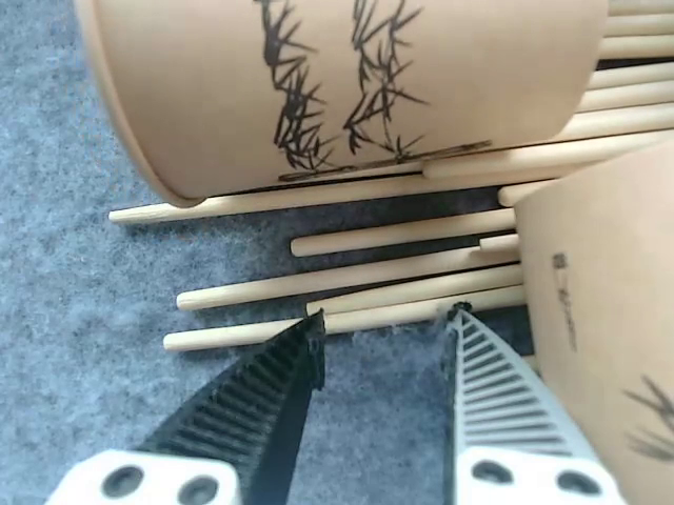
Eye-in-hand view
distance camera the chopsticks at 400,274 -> ~5.3 inches
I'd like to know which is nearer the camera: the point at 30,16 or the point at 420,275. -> the point at 420,275
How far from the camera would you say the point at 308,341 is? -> ~4.6 inches
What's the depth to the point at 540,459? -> ~2.7 inches
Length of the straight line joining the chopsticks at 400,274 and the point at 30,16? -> ~6.5 inches
